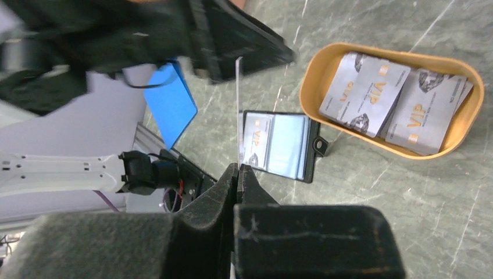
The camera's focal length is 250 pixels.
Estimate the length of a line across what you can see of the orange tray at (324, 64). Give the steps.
Actual span ≈ 10.7 cm
Edge pixels: (383, 148), (398, 51)
Span in pixels = √((398 - 383)² + (148 - 51)²) = 98 px
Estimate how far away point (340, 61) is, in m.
0.331
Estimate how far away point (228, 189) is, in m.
0.101
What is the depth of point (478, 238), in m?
0.247
